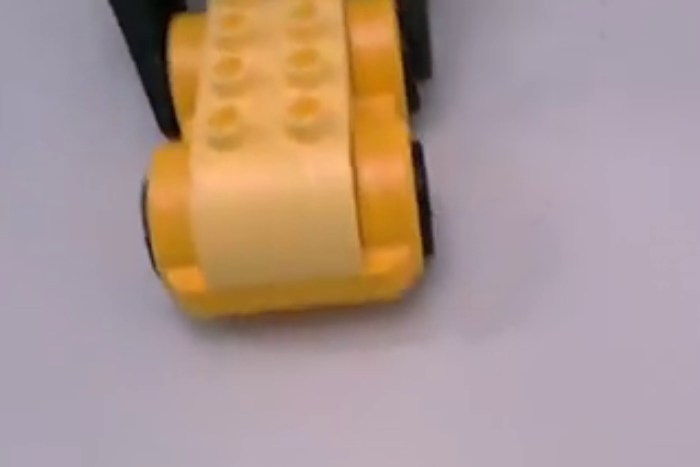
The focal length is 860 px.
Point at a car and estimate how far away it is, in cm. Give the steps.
Position in the image: (277, 200)
Opposite edges: (157, 149), (408, 124)
Apparent size = sqrt((408 - 157)**2 + (149 - 124)**2) = 252 px
True size ~ 5.5 cm
Depth = focal length * true size / apparent size = 860 * 5.5 / 252 = 18.8 cm
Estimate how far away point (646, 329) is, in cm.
18.7
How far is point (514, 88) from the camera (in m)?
0.238
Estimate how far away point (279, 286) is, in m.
0.183
